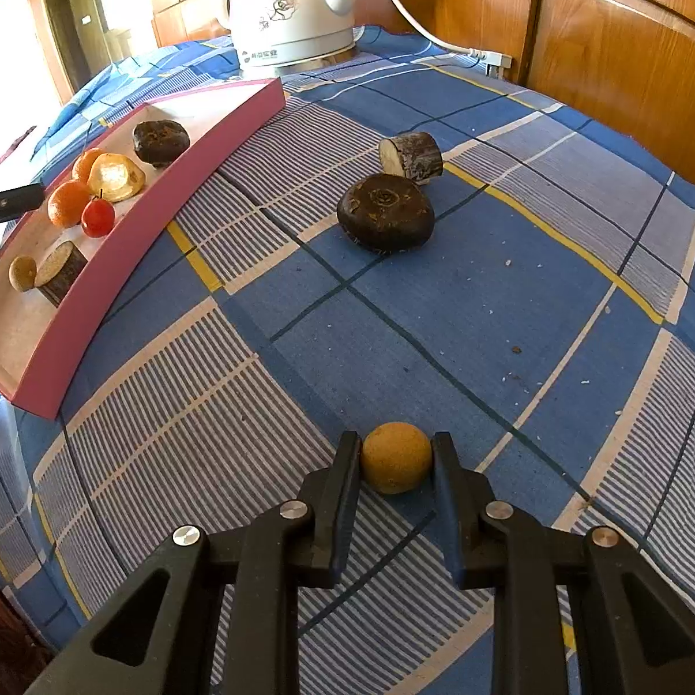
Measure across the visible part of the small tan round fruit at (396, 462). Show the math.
True span ~ 2.4 cm
Opposite edges: (396, 421), (396, 495)
Span in the image = 495 - 421 = 74 px
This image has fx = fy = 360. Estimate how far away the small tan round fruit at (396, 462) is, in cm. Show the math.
Distance from the camera = focal length * true span / span in the image = 360 * 2.4 / 74 = 11.7 cm
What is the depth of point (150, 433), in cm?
11.9
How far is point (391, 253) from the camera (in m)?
0.168
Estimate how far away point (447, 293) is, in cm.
15.7
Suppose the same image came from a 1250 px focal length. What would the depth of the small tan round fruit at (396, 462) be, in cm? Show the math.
Distance from the camera = focal length * true span / span in the image = 1250 * 2.4 / 74 = 40.5 cm
